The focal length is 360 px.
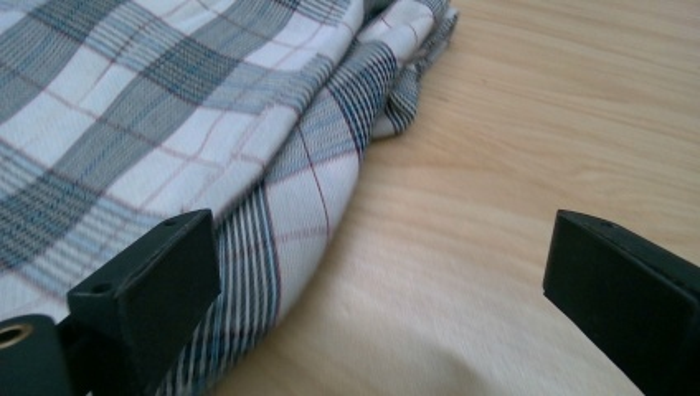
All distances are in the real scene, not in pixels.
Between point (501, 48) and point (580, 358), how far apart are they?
0.193 meters

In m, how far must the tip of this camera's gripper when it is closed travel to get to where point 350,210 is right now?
0.040

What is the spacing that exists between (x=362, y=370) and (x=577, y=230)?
7.6 centimetres

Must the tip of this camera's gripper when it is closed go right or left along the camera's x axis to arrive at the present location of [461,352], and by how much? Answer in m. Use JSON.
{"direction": "right", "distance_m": 0.028}

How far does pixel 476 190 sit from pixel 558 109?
83 mm

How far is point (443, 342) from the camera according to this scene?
120 mm

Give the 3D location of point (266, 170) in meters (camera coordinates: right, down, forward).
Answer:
(-0.032, -0.010, 0.138)

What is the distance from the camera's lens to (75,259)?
5.08 inches

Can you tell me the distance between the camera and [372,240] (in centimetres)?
14.4

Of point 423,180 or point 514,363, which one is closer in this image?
point 514,363

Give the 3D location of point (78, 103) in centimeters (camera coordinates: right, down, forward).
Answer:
(-13.3, -4.6, 17.4)

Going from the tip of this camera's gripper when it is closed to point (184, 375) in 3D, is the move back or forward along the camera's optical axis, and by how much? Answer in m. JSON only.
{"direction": "back", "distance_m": 0.027}

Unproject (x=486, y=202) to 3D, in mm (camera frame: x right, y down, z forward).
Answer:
(59, 2, 156)

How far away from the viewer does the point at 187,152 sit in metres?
0.160

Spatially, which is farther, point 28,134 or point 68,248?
point 28,134

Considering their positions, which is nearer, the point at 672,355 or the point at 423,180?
the point at 672,355

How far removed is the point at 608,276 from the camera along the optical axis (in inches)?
2.84

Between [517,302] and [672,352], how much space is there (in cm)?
6.8

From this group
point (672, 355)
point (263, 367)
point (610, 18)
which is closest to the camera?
point (672, 355)

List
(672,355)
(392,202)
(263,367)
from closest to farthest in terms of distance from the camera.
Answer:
(672,355), (263,367), (392,202)

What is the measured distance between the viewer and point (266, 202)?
130 mm

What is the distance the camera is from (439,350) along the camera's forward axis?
0.119 metres

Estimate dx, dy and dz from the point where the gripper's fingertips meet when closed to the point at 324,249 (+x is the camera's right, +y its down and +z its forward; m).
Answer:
(-0.018, 0.013, 0.021)

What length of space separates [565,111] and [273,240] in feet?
0.570

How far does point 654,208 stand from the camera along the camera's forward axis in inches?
6.27

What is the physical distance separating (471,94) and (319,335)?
15.5 centimetres

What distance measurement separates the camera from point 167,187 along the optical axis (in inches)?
5.87
